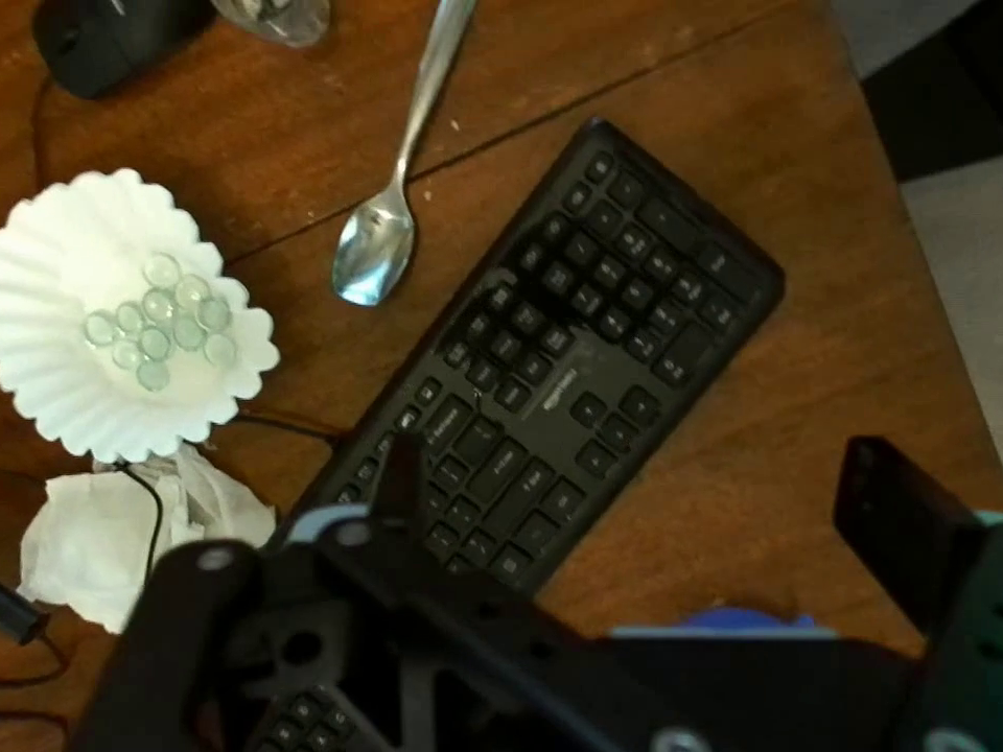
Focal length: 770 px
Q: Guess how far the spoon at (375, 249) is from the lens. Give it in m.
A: Looks like 0.409 m.
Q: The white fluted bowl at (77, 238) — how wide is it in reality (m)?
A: Maybe 0.135 m.
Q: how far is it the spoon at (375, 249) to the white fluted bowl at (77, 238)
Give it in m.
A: Estimated: 0.163 m.
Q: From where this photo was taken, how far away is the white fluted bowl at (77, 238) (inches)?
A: Close to 16.4 in.
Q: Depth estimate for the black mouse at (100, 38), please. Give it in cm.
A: I'd estimate 40.1 cm.
